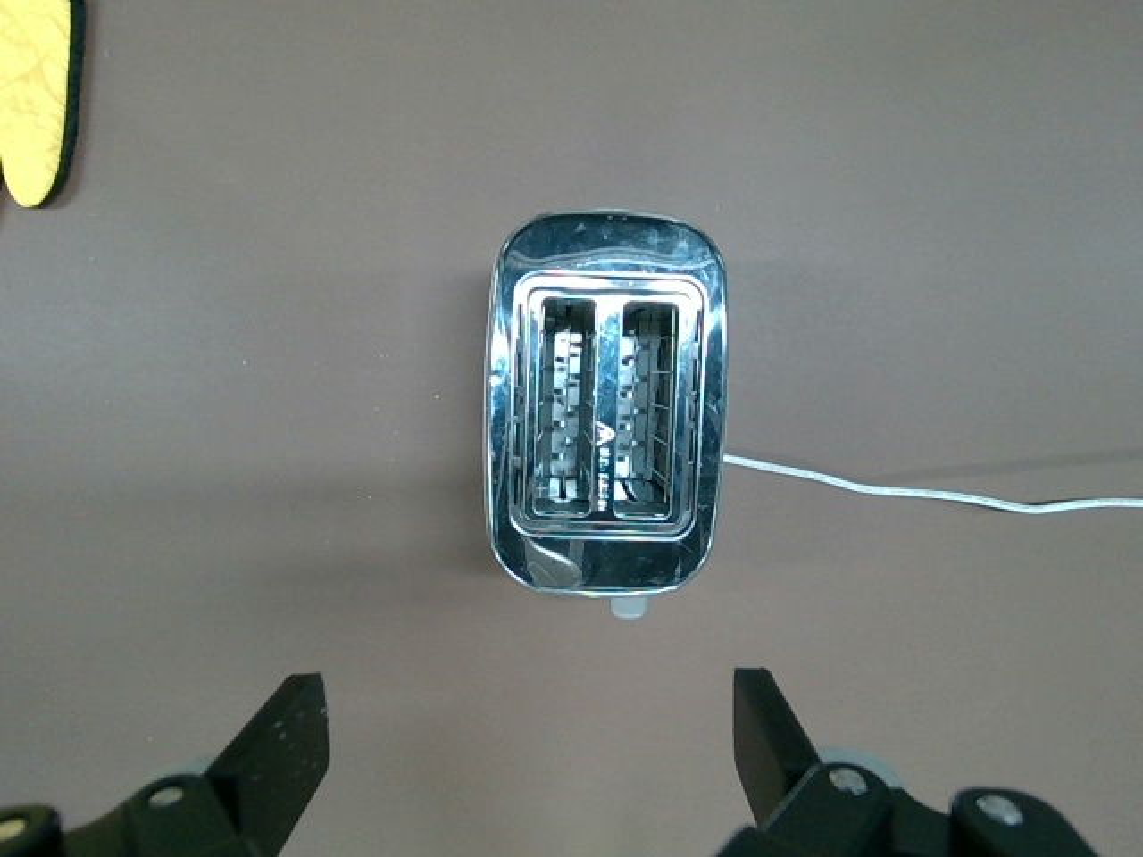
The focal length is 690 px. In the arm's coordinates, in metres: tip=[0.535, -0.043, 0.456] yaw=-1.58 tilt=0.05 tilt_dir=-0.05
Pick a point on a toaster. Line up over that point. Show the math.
Toaster: at (606, 425)
Spot straight below the gripper: (556, 479)
Gap right in the image ≈ 0.034 m
Gap up in the image ≈ 0.043 m
Image right, in the arm's axes = (cos(yaw), sin(yaw)) = (cos(-1.58), sin(-1.58)) = (-0.009, -1.000)
Image up, in the arm's axes = (-sin(yaw), cos(yaw)) = (1.000, -0.009)
Move = gap right × image right + gap up × image up = 0.034 × (-0.009, -1.000) + 0.043 × (1.000, -0.009) = (0.043, -0.034) m
Target = tip + move = (0.535, -0.043) + (0.043, -0.034) = (0.578, -0.077) m
Distance to move = √(0.043² + (-0.034)²) = 0.055 m
Lined up before the move (within 0.02 m)? 0.055 ≥ 0.02, so no
